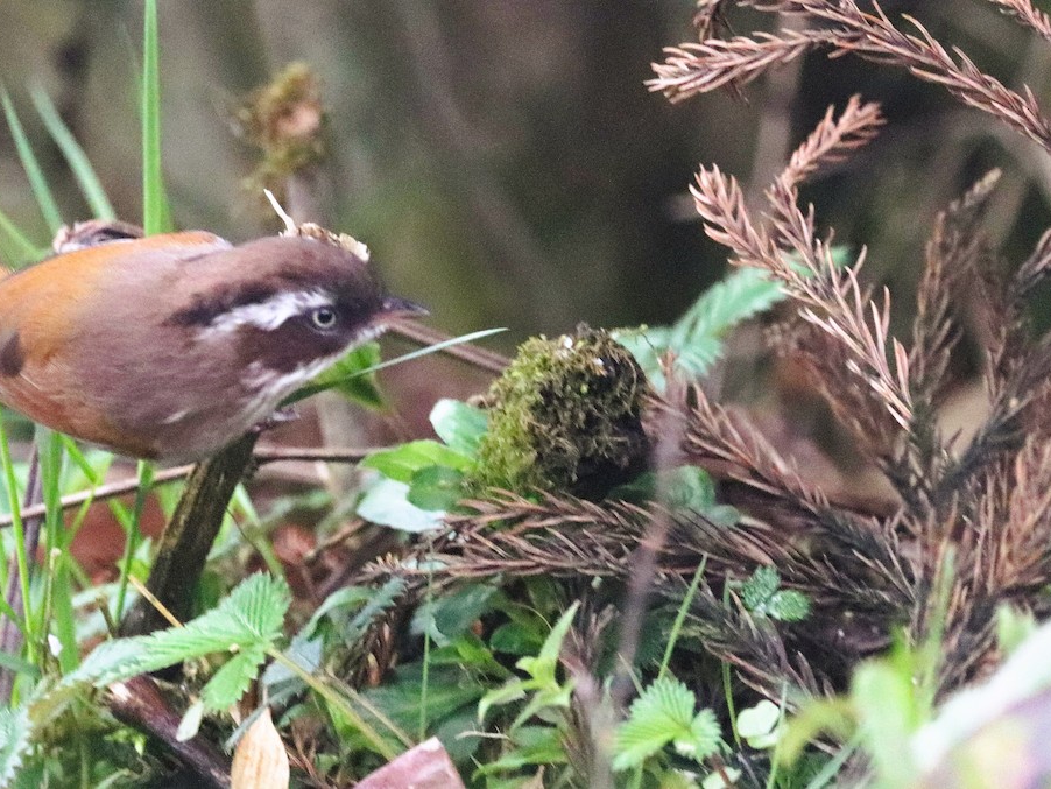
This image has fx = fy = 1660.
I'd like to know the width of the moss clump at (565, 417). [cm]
About 3.3 cm.
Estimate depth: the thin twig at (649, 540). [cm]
About 27.2 cm.
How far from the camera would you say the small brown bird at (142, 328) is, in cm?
About 33.0 cm.
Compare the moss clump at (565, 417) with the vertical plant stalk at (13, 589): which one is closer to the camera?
The moss clump.
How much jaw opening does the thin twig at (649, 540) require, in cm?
About 0.4 cm.
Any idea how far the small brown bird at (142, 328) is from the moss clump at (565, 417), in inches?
About 3.7 in.
